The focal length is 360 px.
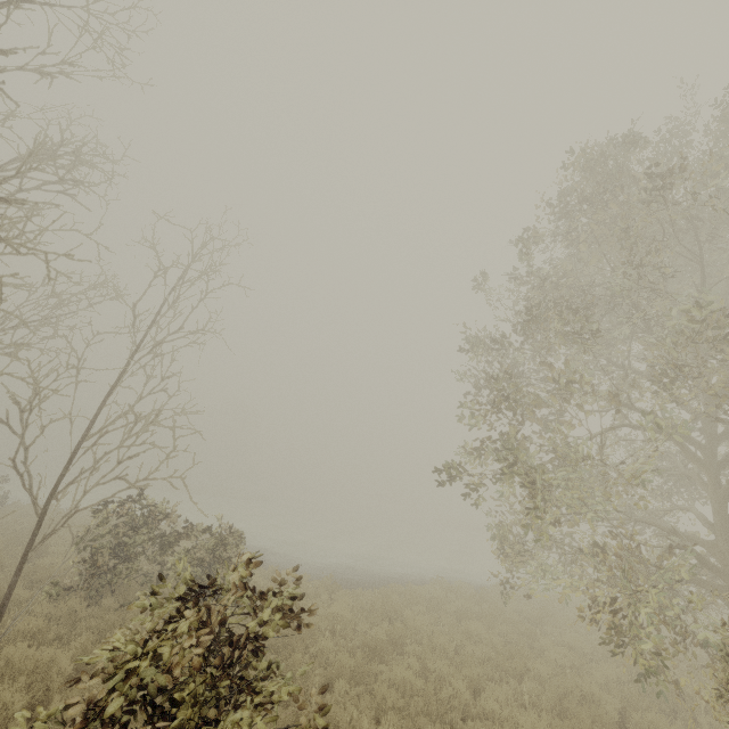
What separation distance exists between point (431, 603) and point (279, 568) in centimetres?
699

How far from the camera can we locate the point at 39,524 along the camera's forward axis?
6.98 metres

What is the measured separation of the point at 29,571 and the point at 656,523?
678 inches

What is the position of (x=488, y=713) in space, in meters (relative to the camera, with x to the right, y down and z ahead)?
(2.21, 6.24, 6.52)

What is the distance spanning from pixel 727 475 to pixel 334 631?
11.9 m

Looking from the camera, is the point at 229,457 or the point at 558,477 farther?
the point at 229,457

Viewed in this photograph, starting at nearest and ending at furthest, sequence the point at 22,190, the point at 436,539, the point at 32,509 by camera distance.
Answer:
the point at 22,190 < the point at 32,509 < the point at 436,539

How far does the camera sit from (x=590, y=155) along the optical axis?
8.94 metres

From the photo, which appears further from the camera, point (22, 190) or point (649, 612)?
point (22, 190)

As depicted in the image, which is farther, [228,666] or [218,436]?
[218,436]

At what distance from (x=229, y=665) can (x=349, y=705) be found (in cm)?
418

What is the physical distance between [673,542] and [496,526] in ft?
14.0

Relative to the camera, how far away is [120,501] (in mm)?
9898

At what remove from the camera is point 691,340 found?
6578mm

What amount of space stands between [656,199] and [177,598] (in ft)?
35.1

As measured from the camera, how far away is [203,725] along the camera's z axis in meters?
2.89

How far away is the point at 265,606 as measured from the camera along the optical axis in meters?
3.85

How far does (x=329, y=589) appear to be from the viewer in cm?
1247

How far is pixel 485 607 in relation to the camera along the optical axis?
12258 mm

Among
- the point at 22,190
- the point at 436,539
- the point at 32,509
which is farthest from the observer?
the point at 436,539

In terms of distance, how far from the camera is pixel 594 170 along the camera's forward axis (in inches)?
360
